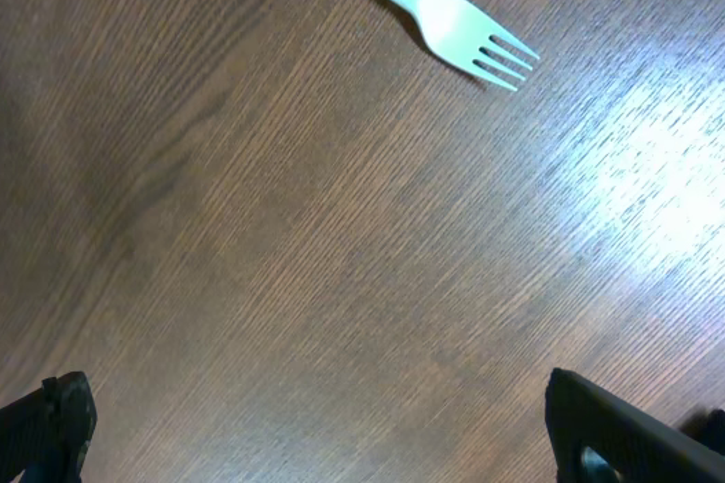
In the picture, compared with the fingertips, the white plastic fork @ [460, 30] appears higher.
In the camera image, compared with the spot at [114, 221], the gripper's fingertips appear lower.
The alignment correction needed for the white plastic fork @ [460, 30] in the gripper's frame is 6.9 cm to the right and 7.1 cm up.
